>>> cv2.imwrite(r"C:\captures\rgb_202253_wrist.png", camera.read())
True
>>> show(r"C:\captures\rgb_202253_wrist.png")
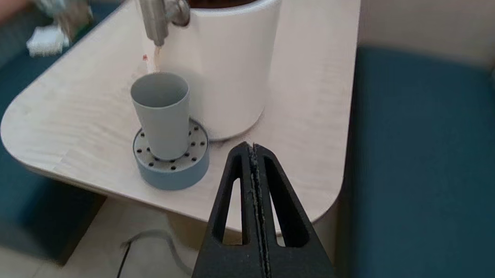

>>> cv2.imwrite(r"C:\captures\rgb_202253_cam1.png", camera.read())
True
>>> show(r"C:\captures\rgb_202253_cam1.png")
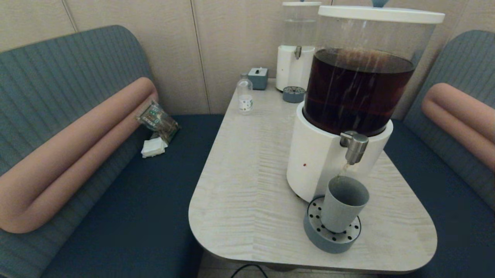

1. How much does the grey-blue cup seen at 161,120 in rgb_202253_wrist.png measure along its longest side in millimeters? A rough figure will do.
Best guess, 126mm.
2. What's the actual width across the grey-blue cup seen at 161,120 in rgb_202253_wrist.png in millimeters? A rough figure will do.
Around 69mm across.
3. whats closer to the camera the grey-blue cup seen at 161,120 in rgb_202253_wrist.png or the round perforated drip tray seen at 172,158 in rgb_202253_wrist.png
Looks like the grey-blue cup.
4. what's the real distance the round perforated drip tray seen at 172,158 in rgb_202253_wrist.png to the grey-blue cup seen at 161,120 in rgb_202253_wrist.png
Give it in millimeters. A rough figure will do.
About 86mm.
